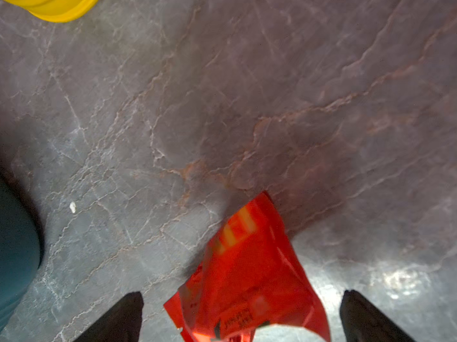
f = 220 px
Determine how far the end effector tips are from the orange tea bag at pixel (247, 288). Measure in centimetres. 1.5 cm
